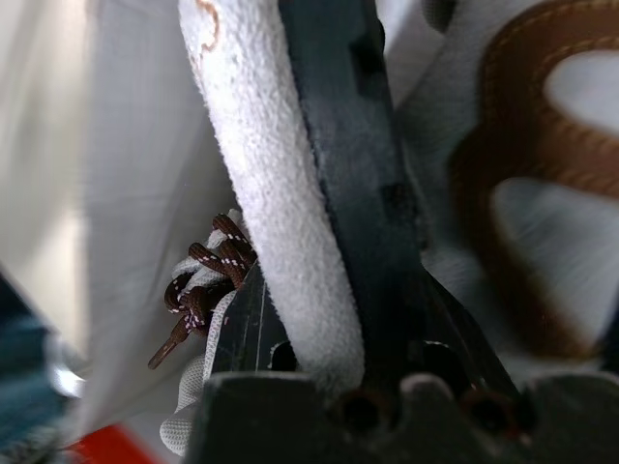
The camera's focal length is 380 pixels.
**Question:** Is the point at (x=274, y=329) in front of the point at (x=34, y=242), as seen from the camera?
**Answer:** yes

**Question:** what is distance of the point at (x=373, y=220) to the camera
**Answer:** 6.0 centimetres

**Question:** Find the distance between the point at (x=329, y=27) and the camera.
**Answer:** 5.6 centimetres

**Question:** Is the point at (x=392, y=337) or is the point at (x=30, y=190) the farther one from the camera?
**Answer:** the point at (x=30, y=190)

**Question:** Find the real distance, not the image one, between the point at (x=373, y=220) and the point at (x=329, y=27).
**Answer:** 3.0 centimetres

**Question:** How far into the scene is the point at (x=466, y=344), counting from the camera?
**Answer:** 6.8 centimetres

